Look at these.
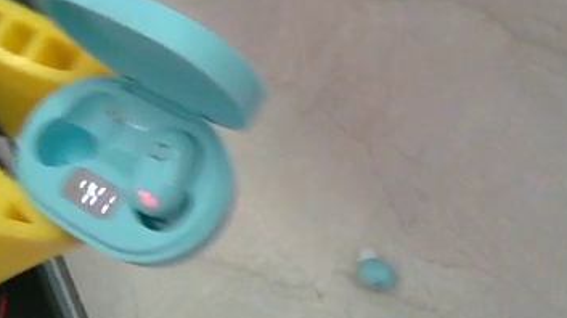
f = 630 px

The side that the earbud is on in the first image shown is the left.
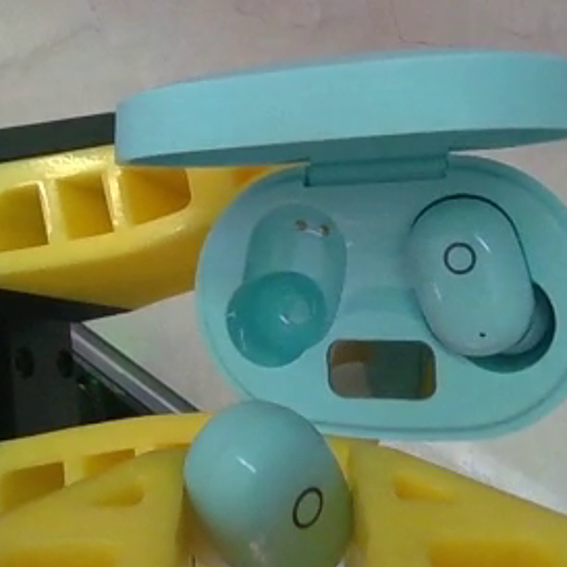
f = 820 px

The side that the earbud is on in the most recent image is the right.
